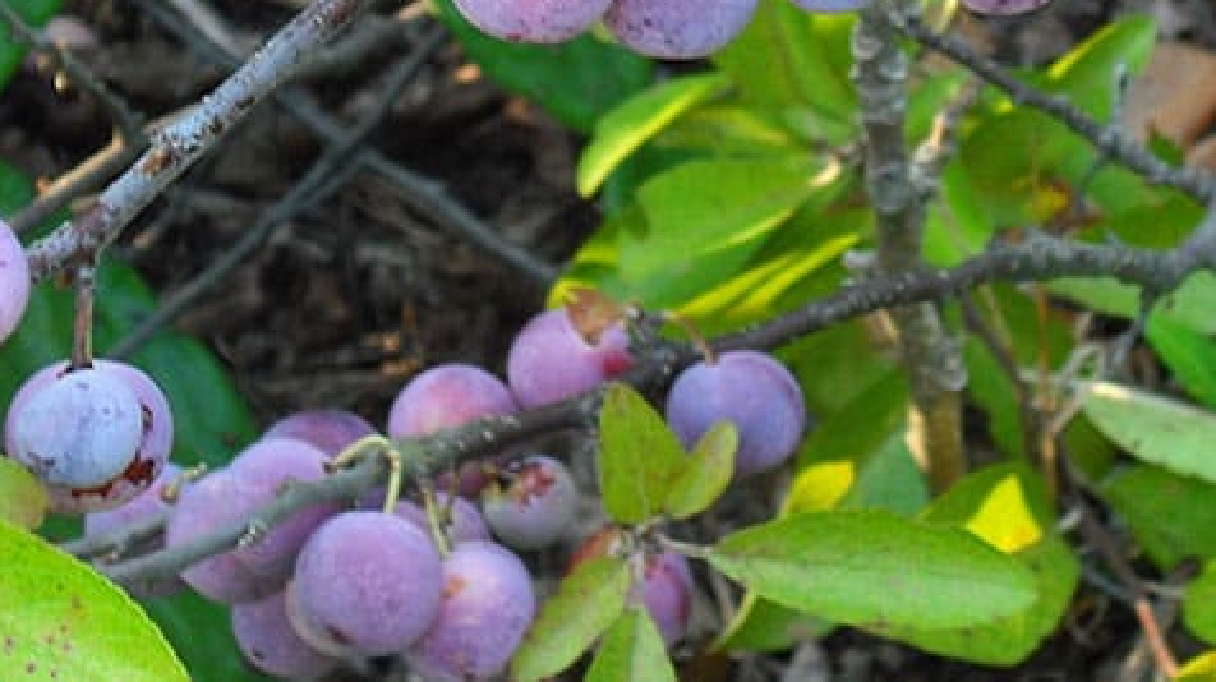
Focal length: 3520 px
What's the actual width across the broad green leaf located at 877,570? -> About 1.6 cm.
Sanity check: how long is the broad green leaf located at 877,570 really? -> It's about 4.2 cm long.
